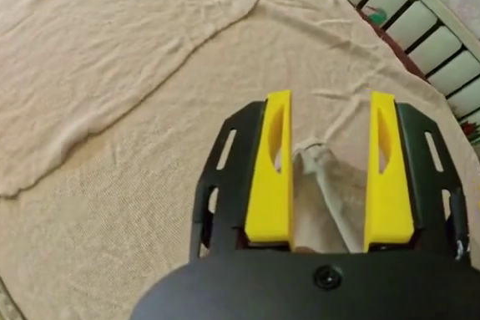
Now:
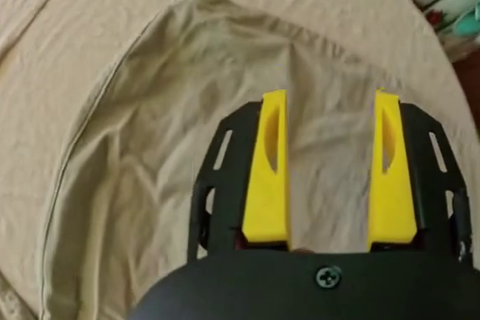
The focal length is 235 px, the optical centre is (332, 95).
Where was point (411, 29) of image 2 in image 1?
[463, 158]
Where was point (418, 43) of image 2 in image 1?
[468, 171]
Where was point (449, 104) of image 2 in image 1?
out of view
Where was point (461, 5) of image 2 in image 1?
out of view
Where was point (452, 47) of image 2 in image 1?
out of view
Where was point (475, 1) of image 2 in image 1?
out of view
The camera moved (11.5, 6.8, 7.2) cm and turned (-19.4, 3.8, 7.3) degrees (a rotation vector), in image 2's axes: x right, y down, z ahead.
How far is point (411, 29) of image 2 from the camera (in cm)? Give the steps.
In image 1: (463, 158)
Lens distortion: too large to triangulate
Depth ≈ 44.3 cm
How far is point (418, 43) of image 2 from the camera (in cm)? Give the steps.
In image 1: (468, 171)
Lens distortion: too large to triangulate
Depth ≈ 43.9 cm
